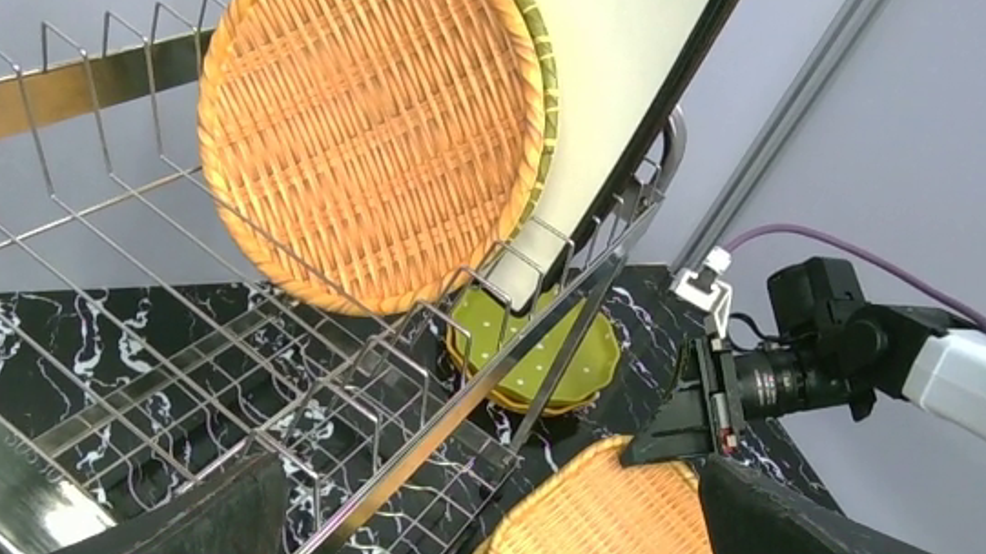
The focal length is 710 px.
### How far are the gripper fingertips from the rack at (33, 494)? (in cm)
About 10.3 cm.

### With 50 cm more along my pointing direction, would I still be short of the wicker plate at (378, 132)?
No.

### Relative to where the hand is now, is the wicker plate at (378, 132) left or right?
Left.

